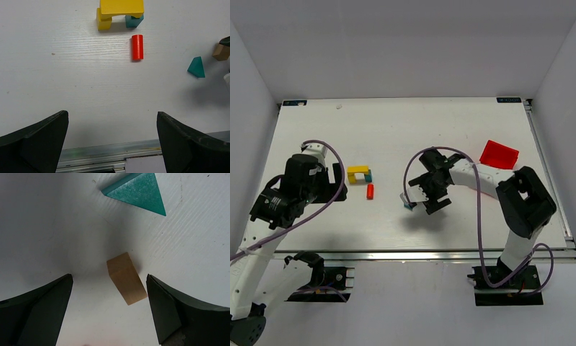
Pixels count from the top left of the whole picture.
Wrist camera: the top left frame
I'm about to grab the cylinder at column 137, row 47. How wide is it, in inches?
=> 1.0 in
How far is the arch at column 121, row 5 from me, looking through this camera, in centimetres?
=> 27.0 cm
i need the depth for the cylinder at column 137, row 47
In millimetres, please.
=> 337 mm
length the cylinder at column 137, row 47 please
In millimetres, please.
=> 54 mm
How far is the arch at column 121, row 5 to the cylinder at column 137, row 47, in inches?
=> 3.6 in
